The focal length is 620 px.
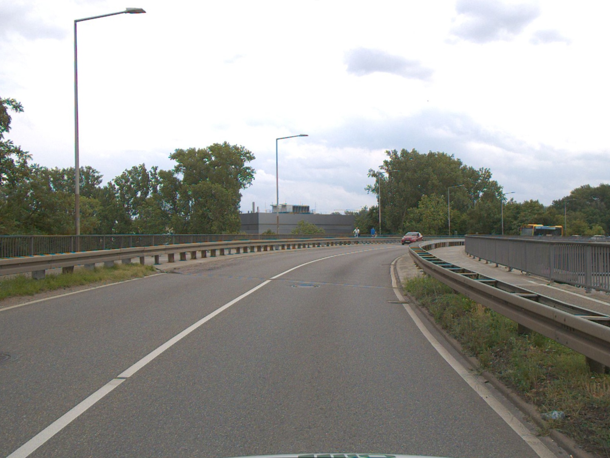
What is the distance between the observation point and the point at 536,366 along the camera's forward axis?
5836 millimetres

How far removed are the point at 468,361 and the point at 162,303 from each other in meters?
6.77

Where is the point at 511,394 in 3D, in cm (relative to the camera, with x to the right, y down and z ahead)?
(194, 148, 577)

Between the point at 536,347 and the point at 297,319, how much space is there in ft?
14.7

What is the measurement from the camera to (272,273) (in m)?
19.7

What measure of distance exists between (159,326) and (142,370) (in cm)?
295

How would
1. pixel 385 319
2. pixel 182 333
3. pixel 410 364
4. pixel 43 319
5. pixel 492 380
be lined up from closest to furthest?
pixel 492 380
pixel 410 364
pixel 182 333
pixel 43 319
pixel 385 319

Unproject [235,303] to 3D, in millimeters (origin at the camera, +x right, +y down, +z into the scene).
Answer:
(-1397, 1429, 12472)

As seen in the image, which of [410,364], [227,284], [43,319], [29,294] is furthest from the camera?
[227,284]

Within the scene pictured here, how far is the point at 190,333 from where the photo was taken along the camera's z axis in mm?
8811

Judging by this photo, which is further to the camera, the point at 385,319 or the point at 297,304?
the point at 297,304

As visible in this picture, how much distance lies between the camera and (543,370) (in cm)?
573

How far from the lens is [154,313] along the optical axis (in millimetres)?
10748

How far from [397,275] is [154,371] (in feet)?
44.9

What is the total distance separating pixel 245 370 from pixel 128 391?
54.3 inches

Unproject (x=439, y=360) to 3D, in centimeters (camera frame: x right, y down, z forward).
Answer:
(162, 151, 743)

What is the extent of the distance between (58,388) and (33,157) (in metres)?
17.0

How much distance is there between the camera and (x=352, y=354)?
7.71 m

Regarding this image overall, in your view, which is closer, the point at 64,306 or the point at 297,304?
the point at 64,306

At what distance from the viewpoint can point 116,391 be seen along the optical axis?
18.9 ft

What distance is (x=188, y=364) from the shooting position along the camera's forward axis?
702cm

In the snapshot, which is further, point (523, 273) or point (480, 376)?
point (523, 273)

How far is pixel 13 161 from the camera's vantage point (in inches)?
818
